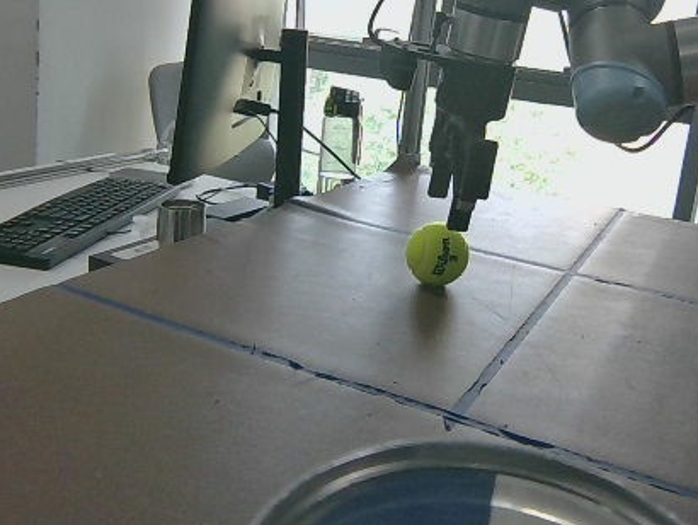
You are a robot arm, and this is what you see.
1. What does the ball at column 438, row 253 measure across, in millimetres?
62 millimetres
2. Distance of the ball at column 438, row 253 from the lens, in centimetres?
82.0 centimetres
